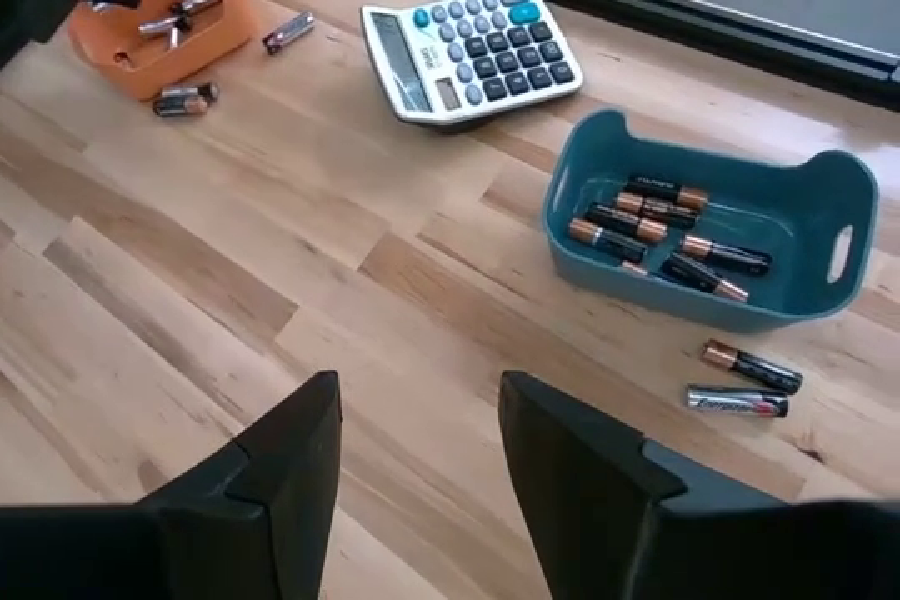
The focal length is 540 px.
Input: would 30 centimeters of forward travel leave the gripper short of the teal bowl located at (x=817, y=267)
True or false?
Output: false
Input: For alignment with the teal bowl, is a left correction of the hand required? True or false?
Output: false
